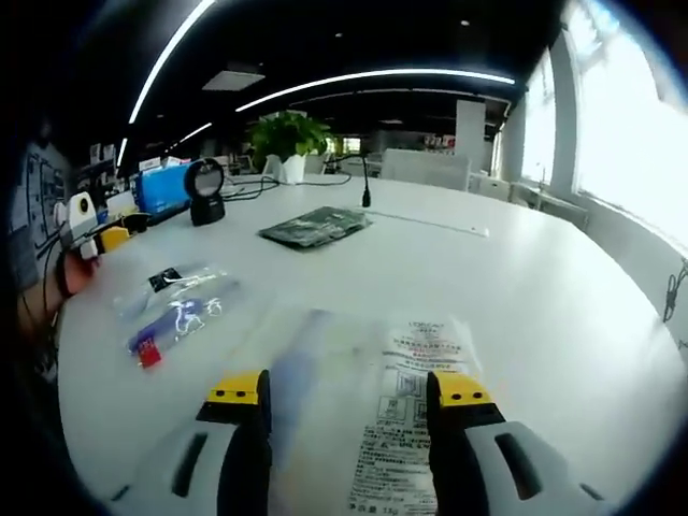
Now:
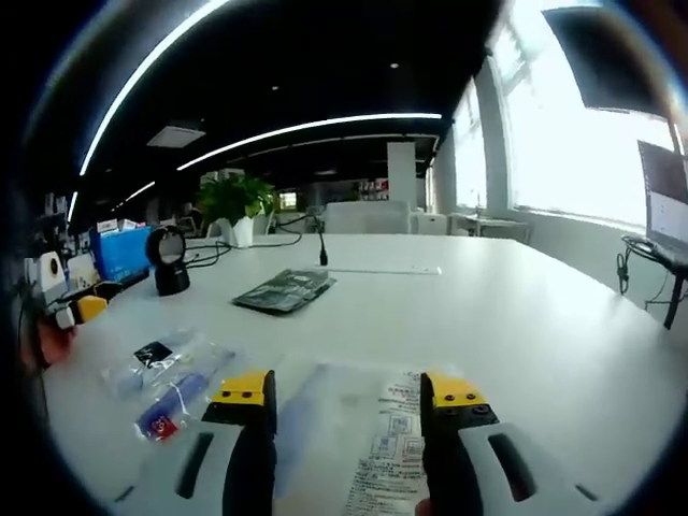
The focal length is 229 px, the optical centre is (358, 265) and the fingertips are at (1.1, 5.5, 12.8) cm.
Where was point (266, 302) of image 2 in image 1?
[289, 236]
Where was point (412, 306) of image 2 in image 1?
[444, 263]
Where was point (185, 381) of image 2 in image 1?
[184, 305]
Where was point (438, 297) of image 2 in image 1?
[475, 259]
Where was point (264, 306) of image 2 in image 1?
[287, 240]
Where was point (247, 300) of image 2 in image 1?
[272, 232]
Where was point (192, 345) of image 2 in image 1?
[204, 273]
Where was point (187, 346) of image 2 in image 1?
[198, 274]
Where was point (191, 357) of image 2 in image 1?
[198, 284]
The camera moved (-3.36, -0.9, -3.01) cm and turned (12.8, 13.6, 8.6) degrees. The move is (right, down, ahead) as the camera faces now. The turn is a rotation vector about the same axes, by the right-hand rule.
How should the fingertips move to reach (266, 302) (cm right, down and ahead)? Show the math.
In image 1: (289, 236)
Lens distortion: too large to triangulate
Estimated depth ≈ 31.4 cm
Right of the camera ≈ -13.5 cm
Down from the camera ≈ 5.5 cm
Offset = (right, down, depth) - fingertips = (-13.5, 5.5, 31.4) - (1.1, 5.5, 12.8) = (-14.6, 0.0, 18.6) cm
Is that point where the fingertips would close? no
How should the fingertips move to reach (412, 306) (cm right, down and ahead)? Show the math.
In image 1: (444, 263)
Lens distortion: small
Without the rotation = (444, 263) rotated by (-12.8, -13.6, -8.6) degrees = (390, 305)
Shift in x = 390 - 412 = -22 px
Pixels from centre = 390 - 358 = 32 px
Depth = (focal length · move right - pixels from centre · move ahead) / shift = (229 · (-3.36) - 32 · (-3.01)) / (-22) = (-769.44 - (-96.32)) / (-22) = -673.12 / (-22) = 30.6 cm
Right of the camera ≈ 7.5 cm
Down from the camera ≈ 5.7 cm
Offset = (right, down, depth) - fingertips = (7.5, 5.7, 30.6) - (1.1, 5.5, 12.8) = (6.4, 0.2, 17.8) cm
Is that point where the fingertips would close? no
